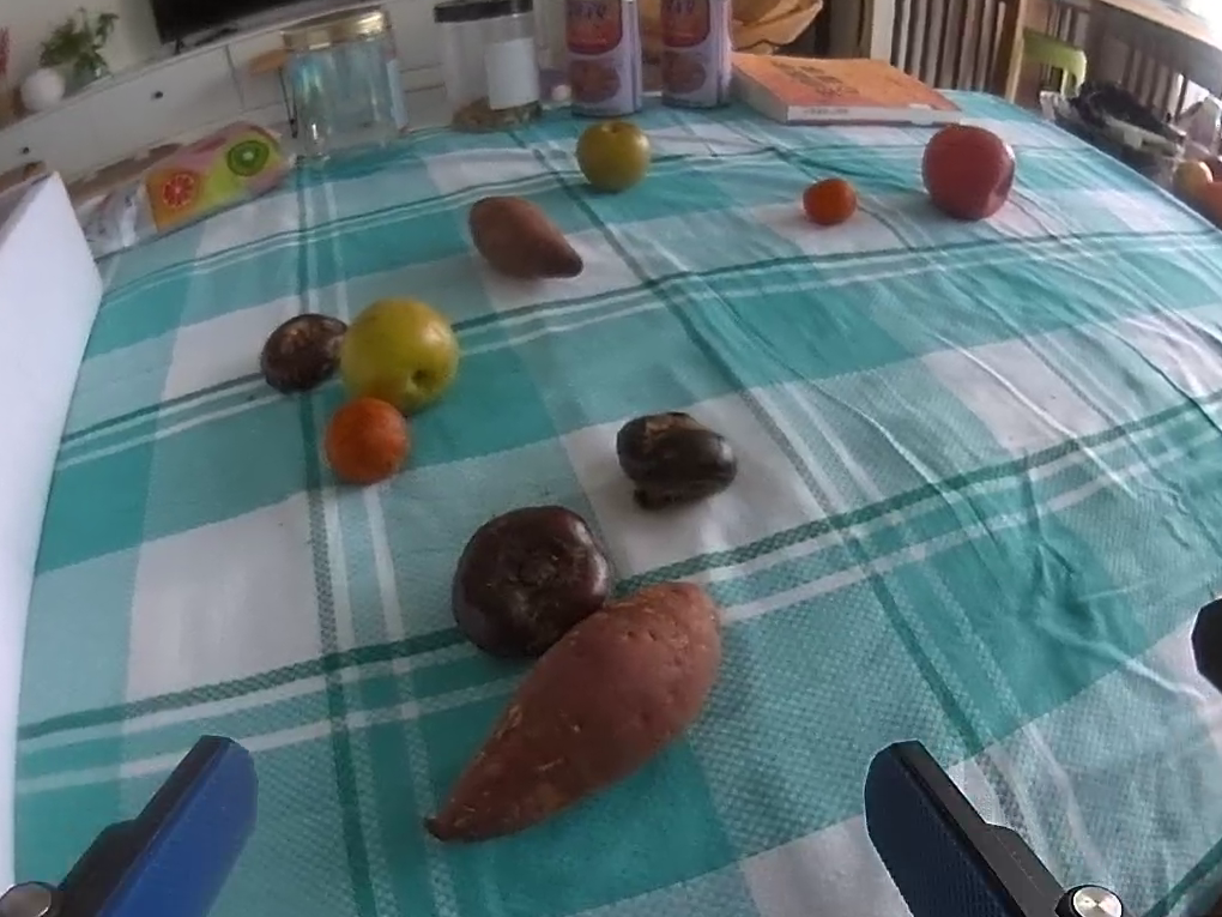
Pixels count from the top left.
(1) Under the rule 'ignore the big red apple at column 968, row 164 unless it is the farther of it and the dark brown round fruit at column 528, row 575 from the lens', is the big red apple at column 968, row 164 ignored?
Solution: No.
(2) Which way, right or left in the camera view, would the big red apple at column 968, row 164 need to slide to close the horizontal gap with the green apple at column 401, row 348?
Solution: Left.
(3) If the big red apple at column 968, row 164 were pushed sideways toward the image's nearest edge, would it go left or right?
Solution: Right.
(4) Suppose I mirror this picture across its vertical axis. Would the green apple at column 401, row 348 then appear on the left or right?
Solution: Right.
